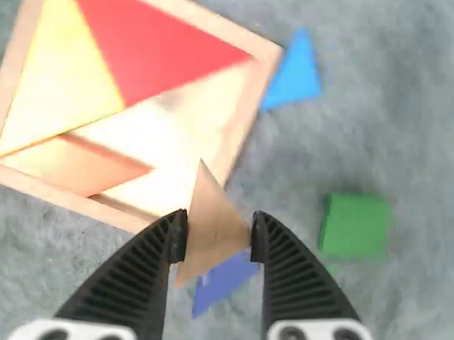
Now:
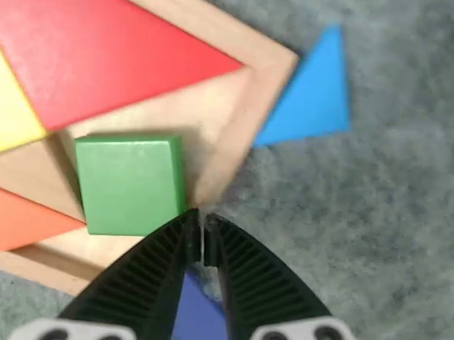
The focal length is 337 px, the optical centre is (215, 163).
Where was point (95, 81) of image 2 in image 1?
[154, 69]
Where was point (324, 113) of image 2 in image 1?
[303, 83]
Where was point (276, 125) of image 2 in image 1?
[272, 93]
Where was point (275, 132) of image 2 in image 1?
[272, 98]
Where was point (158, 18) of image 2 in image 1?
[194, 27]
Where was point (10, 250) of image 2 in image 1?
[89, 197]
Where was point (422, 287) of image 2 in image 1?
[391, 216]
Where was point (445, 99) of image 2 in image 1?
[382, 73]
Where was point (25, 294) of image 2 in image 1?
[93, 241]
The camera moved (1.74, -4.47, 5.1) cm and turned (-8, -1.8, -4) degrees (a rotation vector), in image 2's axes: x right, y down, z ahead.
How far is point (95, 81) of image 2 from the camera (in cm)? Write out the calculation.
Same point in image 1: (154, 69)
Lens distortion: small
Without the rotation = (154, 69) rotated by (8, 1.8, 4) degrees = (171, 13)
Parallax in x = 171 − 95 = 76 px
Pixels from centre = 171 − 215 = -44 px
Depth = (focal length × move right − pixels from centre × move ahead) ÷ parallax = (337 × 1.74 − (-44) × 5.1) ÷ 76 = (586.38 − (-224.4)) ÷ 76 = 810.78 ÷ 76 = 10.7 cm
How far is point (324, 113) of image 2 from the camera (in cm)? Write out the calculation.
Same point in image 1: (303, 83)
Lens distortion: small
Without the rotation = (303, 83) rotated by (8, 1.8, 4) degrees = (326, 37)
Parallax in y = 37 − 113 = -76 px
Pixels from centre = 37 − 163 = -126 px
Depth = (focal length × move down − pixels from centre × move ahead) ÷ parallax = (337 × (-4.47) − (-126) × 5.1) ÷ (-76) = (-1506.39 − (-642.6)) ÷ (-76) = -863.79 ÷ (-76) = 11.4 cm
